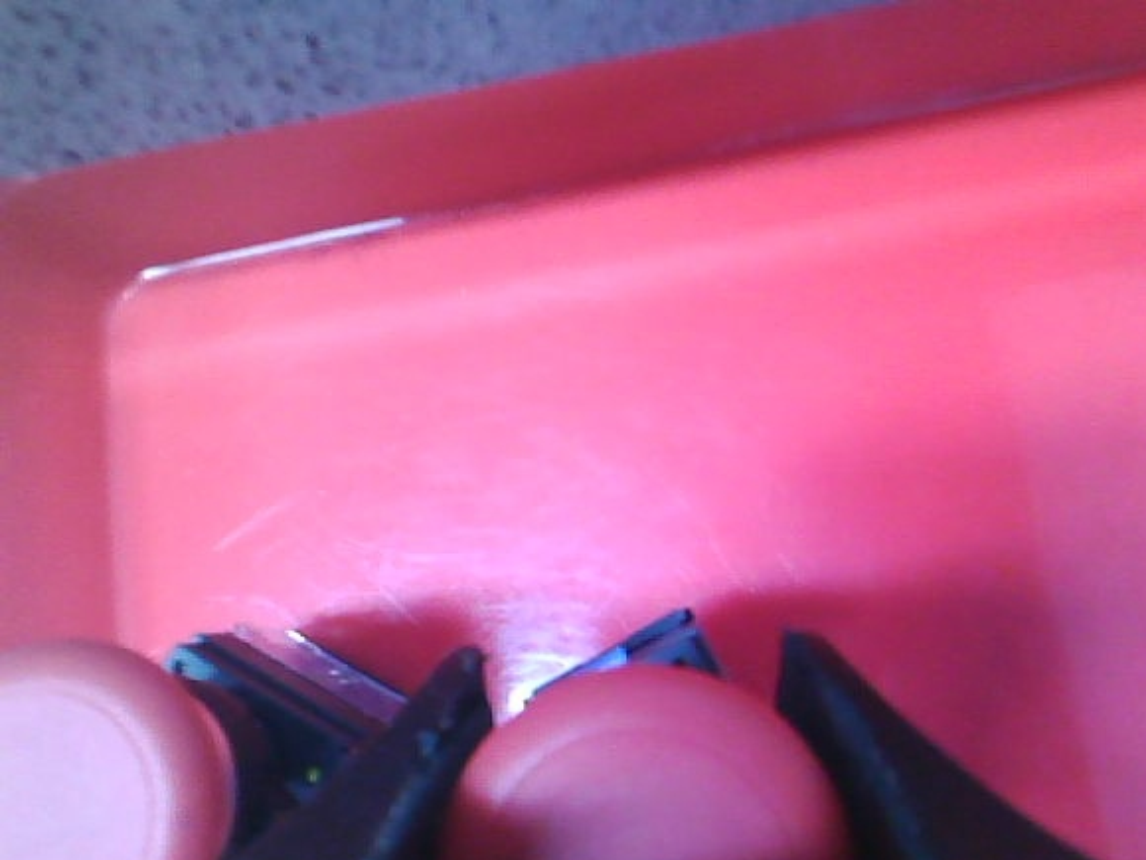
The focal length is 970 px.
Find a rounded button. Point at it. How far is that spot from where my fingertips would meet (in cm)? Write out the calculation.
Where the fingertips would meet: pixel (651, 719), depth ≈ 11.7 cm
Rounded button: pixel (647, 809), depth ≈ 8.2 cm
Ahead = object depth - fingertip depth = 8.2 - 11.7 = -3.5 cm
Right of the fingertips ≈ -0.1 cm
Down from the fingertips ≈ -0.2 cm
Distance = sqrt(ahead^2 + right^2 + down^2) = sqrt((-3.5)^2 + (-0.1)^2 + (-0.2)^2) = 3.5 cm
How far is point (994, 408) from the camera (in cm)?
18.2
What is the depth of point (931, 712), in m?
0.17
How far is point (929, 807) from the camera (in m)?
0.08
